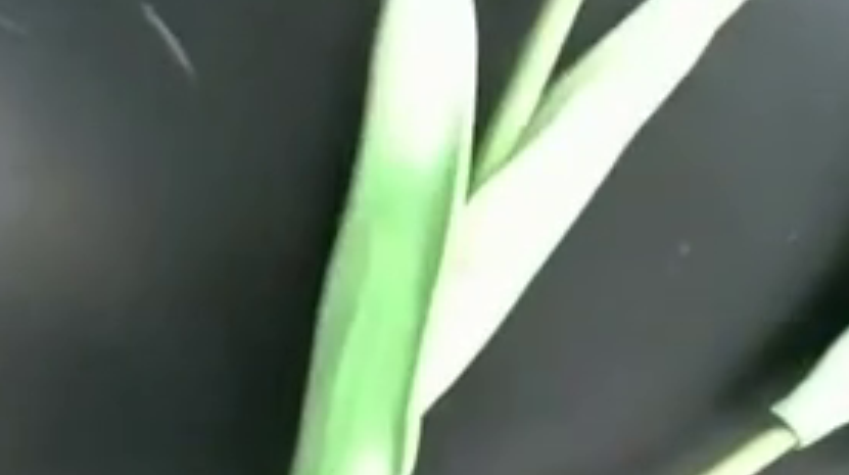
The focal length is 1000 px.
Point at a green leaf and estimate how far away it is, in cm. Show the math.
Position in the image: (412, 163)
Edge pixels: (342, 223), (442, 243)
Apparent size = √((442 − 342)² + (243 − 223)²) = 102 px
Physical size ≈ 1.3 cm
Depth = focal length × physical size ÷ apparent size = 1000 × 1.3 ÷ 102 = 12.7 cm
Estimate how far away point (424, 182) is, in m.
0.125
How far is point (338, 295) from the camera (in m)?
0.129
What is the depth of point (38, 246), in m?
0.139
